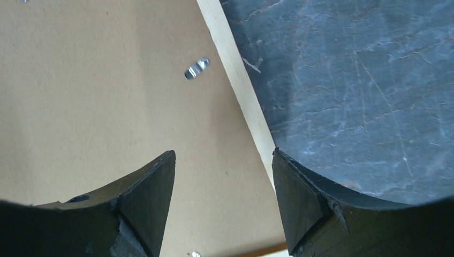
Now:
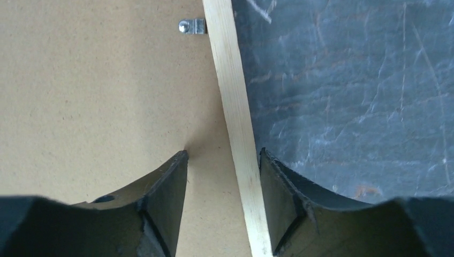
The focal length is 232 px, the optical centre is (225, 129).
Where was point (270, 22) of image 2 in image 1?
[259, 72]
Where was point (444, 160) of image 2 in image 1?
[404, 158]
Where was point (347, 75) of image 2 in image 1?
[320, 103]
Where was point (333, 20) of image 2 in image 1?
[305, 66]
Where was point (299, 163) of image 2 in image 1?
hidden
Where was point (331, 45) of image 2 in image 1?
[305, 84]
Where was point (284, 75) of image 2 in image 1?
[273, 108]
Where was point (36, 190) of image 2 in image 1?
hidden
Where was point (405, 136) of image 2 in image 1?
[371, 143]
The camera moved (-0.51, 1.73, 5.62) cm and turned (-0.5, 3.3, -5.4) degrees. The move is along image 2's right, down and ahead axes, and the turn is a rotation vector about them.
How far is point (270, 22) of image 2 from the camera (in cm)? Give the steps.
In image 1: (259, 72)
Lens distortion: small
With the camera's turn undone = (259, 72) rotated by (0.5, -3.3, 5.4) degrees = (251, 73)
Disparity in y = 73 - 22 = 51 px
Pixels from centre = 73 - 129 = -56 px
Depth = (focal length × move down - pixels from centre × move ahead) / disparity = (232 × 1.73 - (-56) × 5.62) / 51 = (401.36 - (-314.72)) / 51 = 716.08 / 51 = 14.0 cm
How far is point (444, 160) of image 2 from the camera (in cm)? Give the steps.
In image 1: (404, 158)
Lens distortion: small
With the camera's turn undone = (404, 158) rotated by (0.5, -3.3, 5.4) degrees = (380, 170)
Disparity in x = 380 - 444 = -64 px
Pixels from centre = 380 - 225 = 155 px
Depth = (focal length × move right - pixels from centre × move ahead) / disparity = (232 × (-0.51) - 155 × 5.62) / (-64) = (-118.32 - 871.1) / (-64) = -989.42 / (-64) = 15.5 cm
